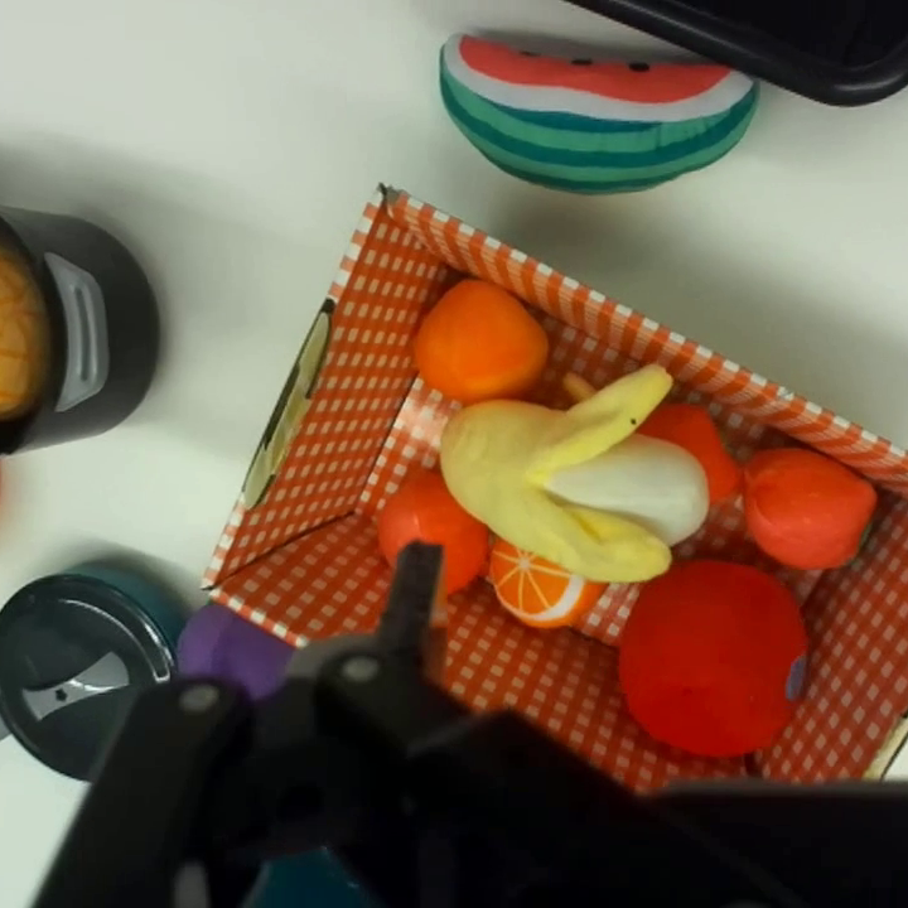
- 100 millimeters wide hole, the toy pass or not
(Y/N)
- Y
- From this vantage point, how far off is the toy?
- 395 millimeters.
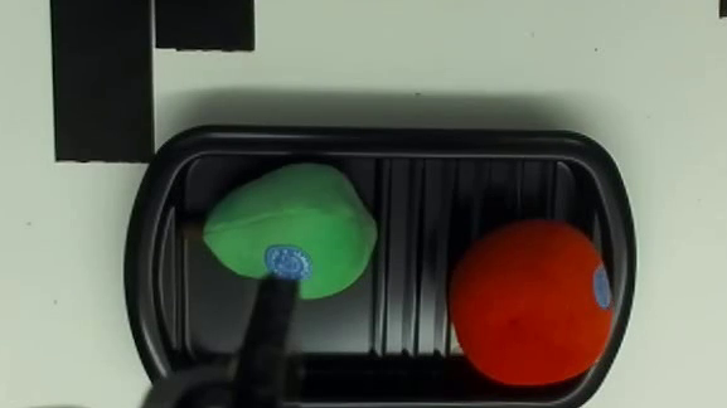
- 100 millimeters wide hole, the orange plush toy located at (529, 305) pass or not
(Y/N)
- Y
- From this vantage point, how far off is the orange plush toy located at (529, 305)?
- 422 millimeters.
